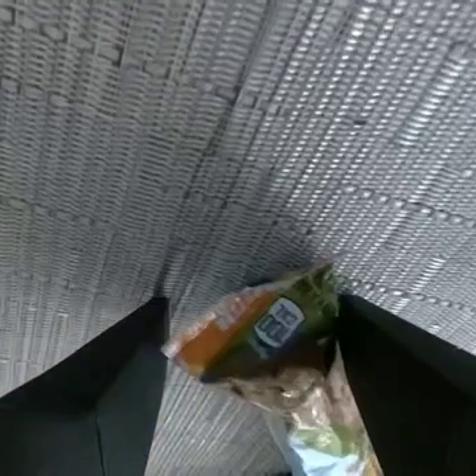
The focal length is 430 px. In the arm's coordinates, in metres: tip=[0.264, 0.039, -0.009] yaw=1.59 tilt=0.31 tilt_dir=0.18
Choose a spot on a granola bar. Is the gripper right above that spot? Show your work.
Granola bar: pixel (266, 329)
Where the gripper would land: (253, 312)
Offset right in the image ≈ 0.000 m
Offset up in the image ≈ 0.010 m (as if seen from straight overhead; perspective puts the point's pixel below the landing spot)
Image right, in the arm's axes = (cos(yaw), sin(yaw)) = (cos(1.59), sin(1.59)) = (-0.019, 1.000)
Image up, in the arm's axes = (-sin(yaw), cos(yaw)) = (-1.000, -0.019)
Move = offset right × image right + offset up × image up = 0.000 × (-0.019, 1.000) + 0.010 × (-1.000, -0.019) = (-0.010, 0.000) m
Target = tip + move = (0.264, 0.039) + (-0.010, 0.000) = (0.254, 0.039) m
Distance to move = √((-0.010)² + 0.000²) = 0.010 m
Lined up (within 0.02 m)? 0.010 < 0.02, so yes
